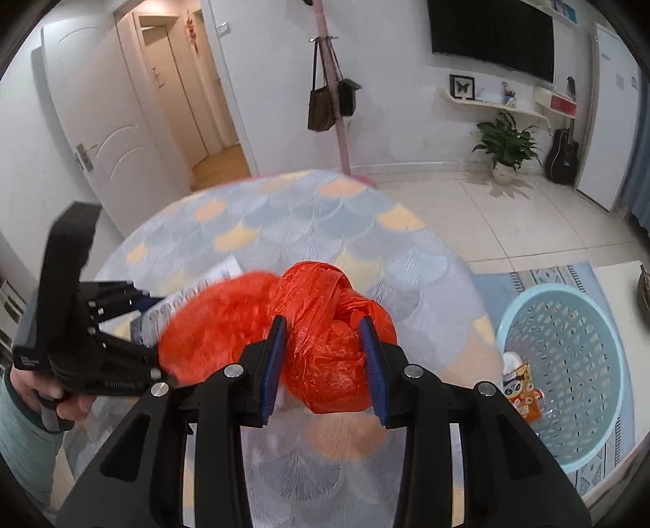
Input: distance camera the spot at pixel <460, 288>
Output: 19.5 cm.
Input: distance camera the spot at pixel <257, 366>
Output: 8.3 cm.
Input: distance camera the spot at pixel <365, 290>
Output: 21.5 cm.
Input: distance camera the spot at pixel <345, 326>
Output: 12.2 cm.
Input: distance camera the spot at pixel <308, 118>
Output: 119.7 cm.
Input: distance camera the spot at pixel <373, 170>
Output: 171.3 cm.
